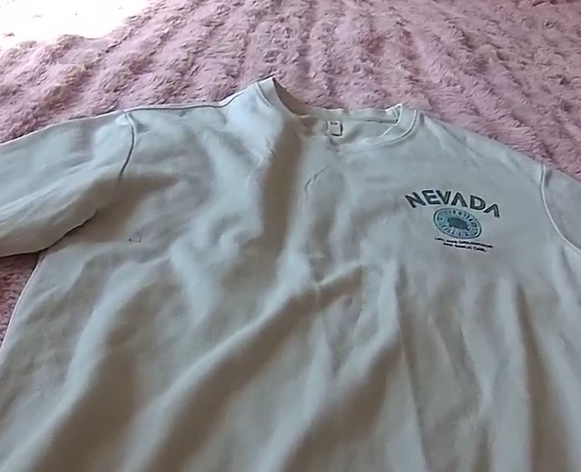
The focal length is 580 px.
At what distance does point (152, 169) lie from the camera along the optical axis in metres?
0.52

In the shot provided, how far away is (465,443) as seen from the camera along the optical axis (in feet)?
1.11

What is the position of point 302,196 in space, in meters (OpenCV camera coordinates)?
(0.010, -0.037, 0.533)

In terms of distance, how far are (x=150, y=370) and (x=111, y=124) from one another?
0.34m

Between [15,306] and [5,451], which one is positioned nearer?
[5,451]

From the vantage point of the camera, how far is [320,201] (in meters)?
0.53

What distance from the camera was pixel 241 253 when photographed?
45.5 cm

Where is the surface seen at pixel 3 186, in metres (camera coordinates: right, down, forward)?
(-0.265, -0.056, 0.498)

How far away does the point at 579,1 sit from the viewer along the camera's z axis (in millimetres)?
1539

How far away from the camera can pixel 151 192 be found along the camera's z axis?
506mm

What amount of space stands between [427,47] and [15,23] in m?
0.70

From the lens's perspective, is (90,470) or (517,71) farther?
(517,71)

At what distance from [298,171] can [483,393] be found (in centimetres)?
28.4

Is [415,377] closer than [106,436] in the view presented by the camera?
No

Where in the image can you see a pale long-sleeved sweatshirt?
(309, 330)

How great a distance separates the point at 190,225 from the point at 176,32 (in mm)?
545

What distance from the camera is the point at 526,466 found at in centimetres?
32.7

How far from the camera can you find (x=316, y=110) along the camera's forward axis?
27.22 inches
